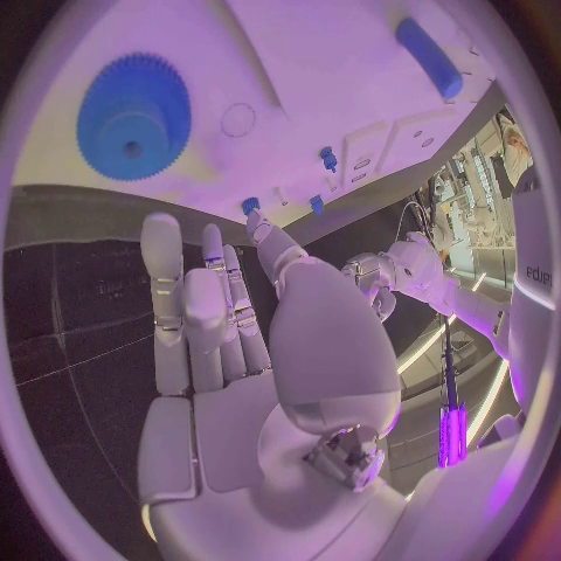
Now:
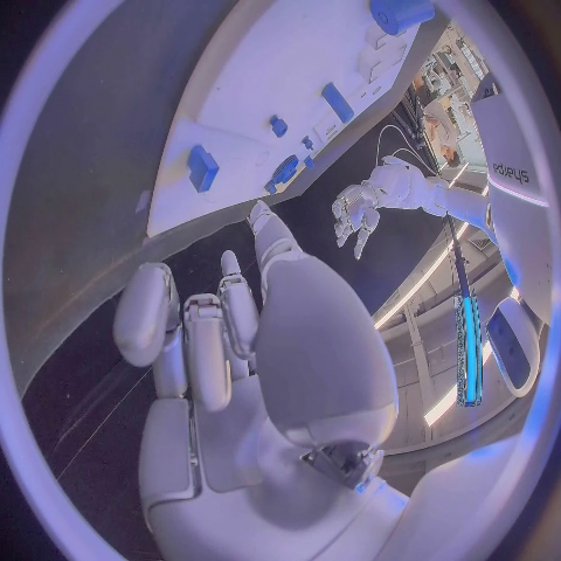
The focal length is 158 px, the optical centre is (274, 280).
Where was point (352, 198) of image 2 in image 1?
[367, 268]
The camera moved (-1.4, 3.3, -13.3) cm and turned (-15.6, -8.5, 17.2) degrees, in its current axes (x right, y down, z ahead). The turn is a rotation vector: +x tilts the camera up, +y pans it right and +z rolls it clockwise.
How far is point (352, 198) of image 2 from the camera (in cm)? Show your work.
Match in image 1: (367, 268)
Lens distortion: too large to triangulate
Estimated depth ≈ 32.9 cm
